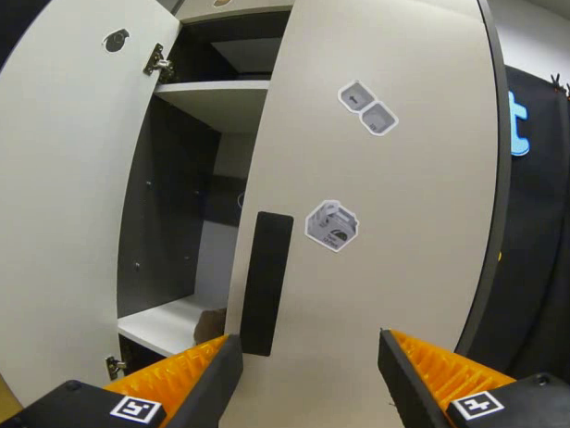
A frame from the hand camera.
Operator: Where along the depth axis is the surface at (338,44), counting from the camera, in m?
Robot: 0.294
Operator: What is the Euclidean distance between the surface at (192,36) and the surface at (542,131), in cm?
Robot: 116.7
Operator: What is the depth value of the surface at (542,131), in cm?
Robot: 72.4
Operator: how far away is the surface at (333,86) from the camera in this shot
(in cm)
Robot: 29.3
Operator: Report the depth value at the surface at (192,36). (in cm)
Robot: 46.2
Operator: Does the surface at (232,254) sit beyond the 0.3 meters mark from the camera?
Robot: yes
